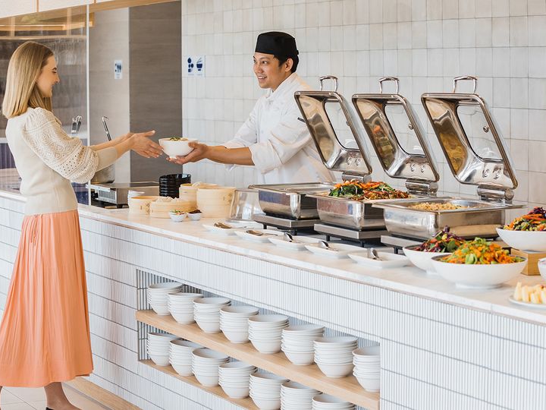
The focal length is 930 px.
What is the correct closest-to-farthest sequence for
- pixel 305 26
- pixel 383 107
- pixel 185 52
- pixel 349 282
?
pixel 349 282 < pixel 383 107 < pixel 305 26 < pixel 185 52

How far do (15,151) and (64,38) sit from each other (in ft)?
3.73

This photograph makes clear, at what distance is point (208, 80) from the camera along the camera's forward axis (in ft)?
25.8

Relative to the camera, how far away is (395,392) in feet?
9.28

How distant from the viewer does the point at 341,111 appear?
399 cm

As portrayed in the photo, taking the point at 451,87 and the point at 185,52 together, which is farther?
the point at 185,52

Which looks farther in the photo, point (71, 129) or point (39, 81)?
point (71, 129)

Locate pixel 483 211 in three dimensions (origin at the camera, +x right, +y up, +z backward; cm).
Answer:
(73, -2, -321)

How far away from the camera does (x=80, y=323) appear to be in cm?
418

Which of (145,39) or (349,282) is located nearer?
(349,282)

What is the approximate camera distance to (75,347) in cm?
416

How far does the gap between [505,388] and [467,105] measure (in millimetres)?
1175

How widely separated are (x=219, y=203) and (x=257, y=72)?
0.77 m

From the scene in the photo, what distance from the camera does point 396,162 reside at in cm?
381

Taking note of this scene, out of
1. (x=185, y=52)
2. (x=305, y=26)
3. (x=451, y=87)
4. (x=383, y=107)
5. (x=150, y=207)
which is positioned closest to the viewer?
(x=383, y=107)

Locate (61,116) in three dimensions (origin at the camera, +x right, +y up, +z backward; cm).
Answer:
(-113, 47, -502)

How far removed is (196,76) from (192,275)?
4.41 metres

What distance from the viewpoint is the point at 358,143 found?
3886 mm

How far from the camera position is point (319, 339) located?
10.9ft

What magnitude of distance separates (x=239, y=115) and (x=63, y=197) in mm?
3515

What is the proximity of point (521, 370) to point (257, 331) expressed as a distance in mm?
1262

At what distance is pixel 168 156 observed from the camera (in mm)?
4499

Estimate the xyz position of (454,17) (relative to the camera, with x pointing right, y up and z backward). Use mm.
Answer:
(1068, 1099, -5463)
